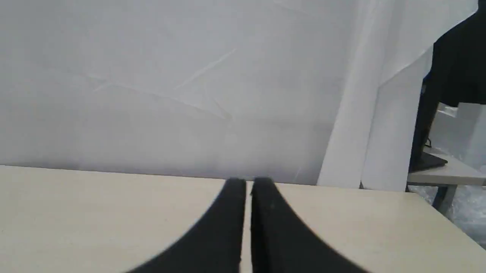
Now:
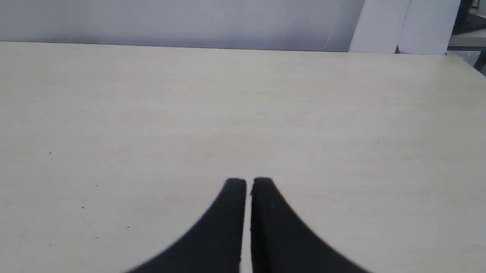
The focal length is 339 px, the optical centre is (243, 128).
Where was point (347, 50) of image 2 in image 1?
[316, 184]
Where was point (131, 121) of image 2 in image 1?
[101, 257]
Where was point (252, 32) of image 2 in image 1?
[228, 164]
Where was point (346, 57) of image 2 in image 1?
[317, 189]
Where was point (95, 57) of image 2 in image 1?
[73, 185]
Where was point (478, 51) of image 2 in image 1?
[436, 187]
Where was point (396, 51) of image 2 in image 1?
[360, 187]
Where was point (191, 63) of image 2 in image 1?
[168, 193]
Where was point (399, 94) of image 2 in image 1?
[365, 232]
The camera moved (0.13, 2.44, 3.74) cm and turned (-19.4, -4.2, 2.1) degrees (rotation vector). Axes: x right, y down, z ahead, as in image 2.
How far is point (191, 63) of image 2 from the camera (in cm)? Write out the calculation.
Match in image 1: (168, 193)
Lens distortion: small
With the camera's turn undone = (168, 193) rotated by (19.4, 4.2, -2.1) degrees = (195, 79)
Shift in y = 79 − 63 = 16 px
Pixels from centre = 79 − 128 = -49 px
Depth = (focal length × move down − pixels from centre × move ahead) ÷ shift = (339 × 2.44 − (-49) × 3.74) ÷ 16 = (827.16 − (-183.26)) ÷ 16 = 1010.42 ÷ 16 = 63.2 cm
